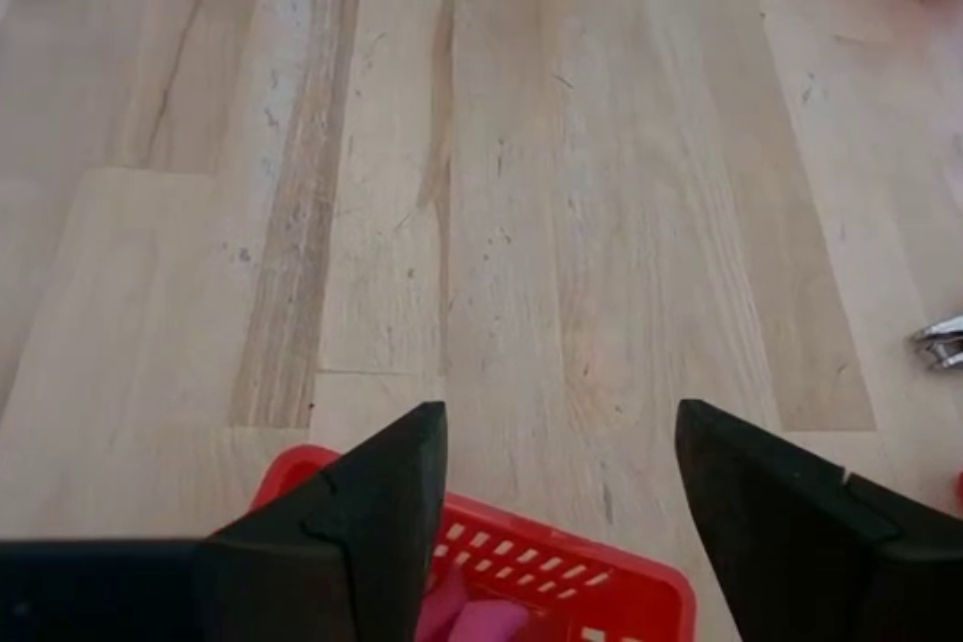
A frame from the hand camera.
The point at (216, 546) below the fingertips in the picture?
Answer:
yes
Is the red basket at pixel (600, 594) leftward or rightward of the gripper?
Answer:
right
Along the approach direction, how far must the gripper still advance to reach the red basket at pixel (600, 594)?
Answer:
30 millimetres
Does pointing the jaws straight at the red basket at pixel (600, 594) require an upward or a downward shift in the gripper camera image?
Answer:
down
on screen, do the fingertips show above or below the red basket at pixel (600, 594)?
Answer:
above
